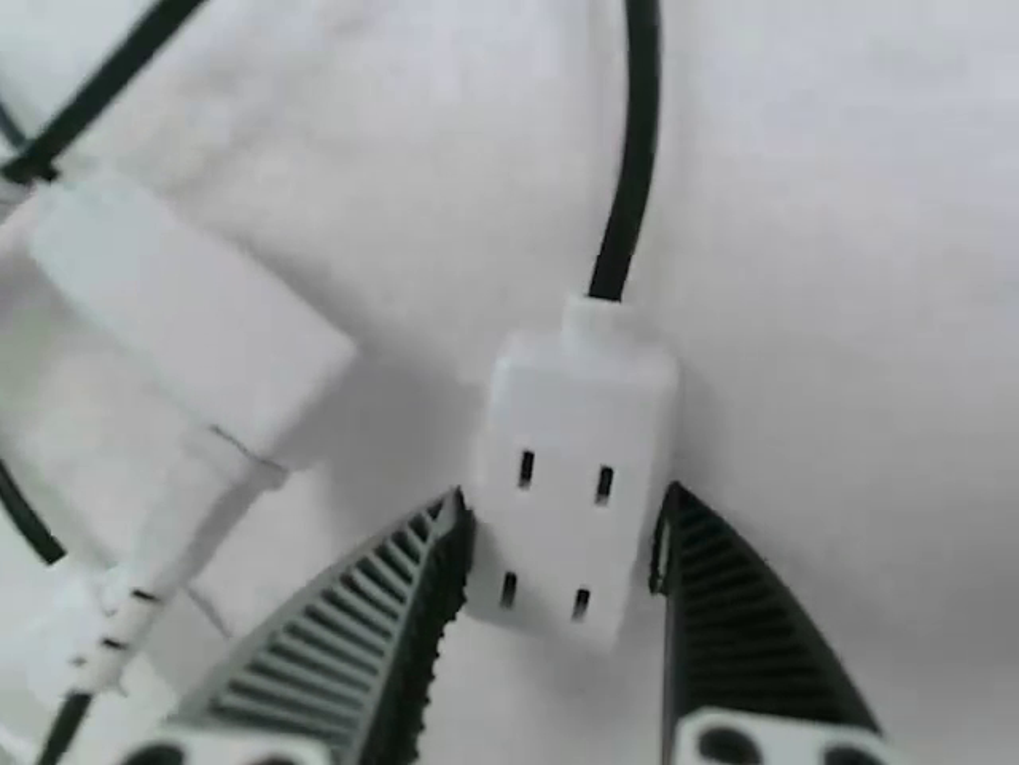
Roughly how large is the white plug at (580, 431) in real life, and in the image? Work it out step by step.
True size ~ 5.8 cm
Endpoints: (537, 631), (609, 303)
Apparent size = sqrt((609 - 537)**2 + (631 - 303)**2) = 336 px
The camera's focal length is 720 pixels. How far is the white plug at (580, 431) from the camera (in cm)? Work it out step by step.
Depth = focal length * true size / apparent size = 720 * 5.8 / 336 = 12.4 cm
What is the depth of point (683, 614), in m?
0.095
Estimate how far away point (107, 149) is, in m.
0.134
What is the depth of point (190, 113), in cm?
13.0
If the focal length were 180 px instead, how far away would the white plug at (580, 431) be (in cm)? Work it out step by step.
Depth = focal length * true size / apparent size = 180 * 5.8 / 336 = 3.1 cm
